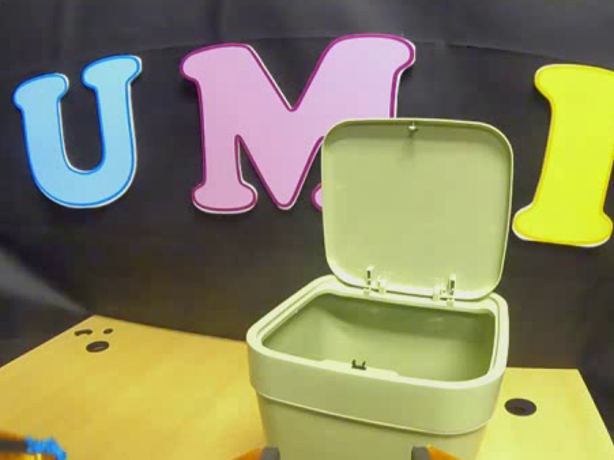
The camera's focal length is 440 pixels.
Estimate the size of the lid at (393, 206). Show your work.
True span ~ 19.5 cm
Opposite edges: (323, 203), (510, 211)
Apparent span = sqrt((510 - 323)**2 + (211 - 203)**2) = 187 px
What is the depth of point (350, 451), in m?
0.310
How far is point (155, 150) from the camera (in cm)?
65.6
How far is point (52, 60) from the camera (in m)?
0.556
